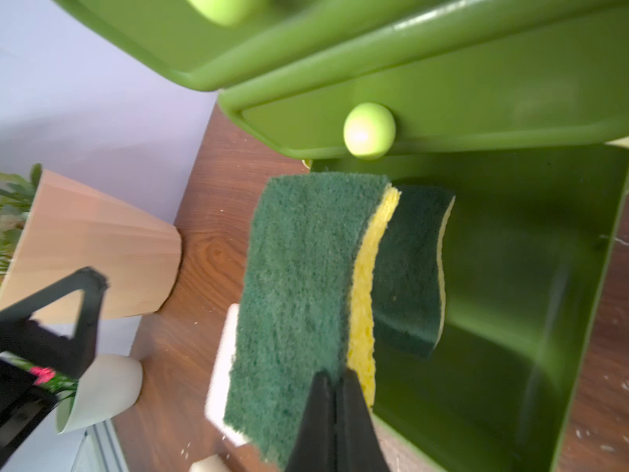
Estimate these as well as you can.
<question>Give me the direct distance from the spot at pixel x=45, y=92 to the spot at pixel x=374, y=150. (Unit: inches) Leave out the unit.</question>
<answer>22.5</answer>
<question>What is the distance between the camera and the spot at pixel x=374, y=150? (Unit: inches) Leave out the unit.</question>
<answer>4.2</answer>
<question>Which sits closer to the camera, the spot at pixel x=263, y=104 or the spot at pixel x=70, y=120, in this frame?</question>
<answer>spot at pixel x=263, y=104</answer>
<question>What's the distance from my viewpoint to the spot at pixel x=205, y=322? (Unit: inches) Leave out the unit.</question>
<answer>15.1</answer>
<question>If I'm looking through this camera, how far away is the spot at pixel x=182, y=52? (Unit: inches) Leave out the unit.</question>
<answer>4.5</answer>
